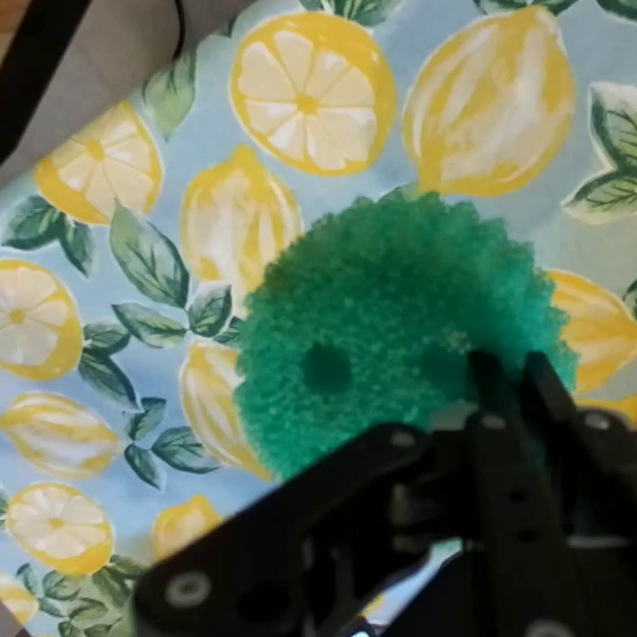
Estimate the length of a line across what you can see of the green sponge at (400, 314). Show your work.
Real size ≈ 8.6 cm
Endpoints: (238, 365), (541, 270)
Apparent size = √((541 - 238)² + (365 - 270)²) = 318 px
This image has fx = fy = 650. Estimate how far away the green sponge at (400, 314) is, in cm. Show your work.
Distance = focal length × real size / apparent size = 650 × 8.6 / 318 = 17.6 cm
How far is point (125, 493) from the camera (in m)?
0.42
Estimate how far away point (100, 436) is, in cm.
40.4
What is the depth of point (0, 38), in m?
0.34
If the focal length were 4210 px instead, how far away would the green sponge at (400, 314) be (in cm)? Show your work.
Distance = focal length × real size / apparent size = 4210 × 8.6 / 318 = 113.9 cm
